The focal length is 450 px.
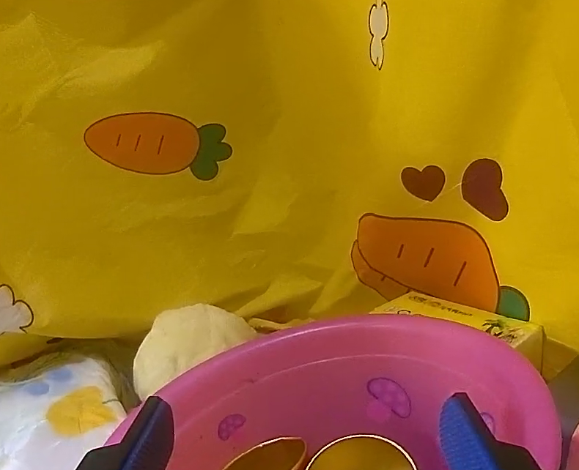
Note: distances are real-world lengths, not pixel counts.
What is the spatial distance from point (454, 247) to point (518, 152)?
11.8 centimetres

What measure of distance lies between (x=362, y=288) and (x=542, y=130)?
10.27 inches

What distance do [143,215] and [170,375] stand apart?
0.686 ft

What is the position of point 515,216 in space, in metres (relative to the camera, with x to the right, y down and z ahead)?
(0.169, -0.018, 0.310)

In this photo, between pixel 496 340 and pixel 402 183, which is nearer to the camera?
pixel 496 340

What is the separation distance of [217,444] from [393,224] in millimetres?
235

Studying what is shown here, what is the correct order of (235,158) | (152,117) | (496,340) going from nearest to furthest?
(496,340) < (152,117) < (235,158)

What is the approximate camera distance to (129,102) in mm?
482

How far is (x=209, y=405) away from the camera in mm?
289

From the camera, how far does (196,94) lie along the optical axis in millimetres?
496

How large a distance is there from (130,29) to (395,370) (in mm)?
444

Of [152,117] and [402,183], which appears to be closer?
[402,183]

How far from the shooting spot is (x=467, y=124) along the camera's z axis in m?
0.30

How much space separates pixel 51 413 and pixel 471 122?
0.45 metres

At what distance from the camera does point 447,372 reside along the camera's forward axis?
0.837ft

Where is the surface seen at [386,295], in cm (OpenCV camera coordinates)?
(10.0, 6.1, 45.8)

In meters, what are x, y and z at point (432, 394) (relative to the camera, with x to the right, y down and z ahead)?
(0.093, 0.101, 0.269)

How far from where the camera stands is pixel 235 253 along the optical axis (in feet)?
1.87

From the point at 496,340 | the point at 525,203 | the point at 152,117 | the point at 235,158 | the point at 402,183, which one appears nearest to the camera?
the point at 496,340

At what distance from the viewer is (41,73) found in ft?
1.48

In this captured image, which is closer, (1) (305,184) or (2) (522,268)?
(2) (522,268)

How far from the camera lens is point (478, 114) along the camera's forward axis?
294 mm

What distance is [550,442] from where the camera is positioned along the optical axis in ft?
0.47
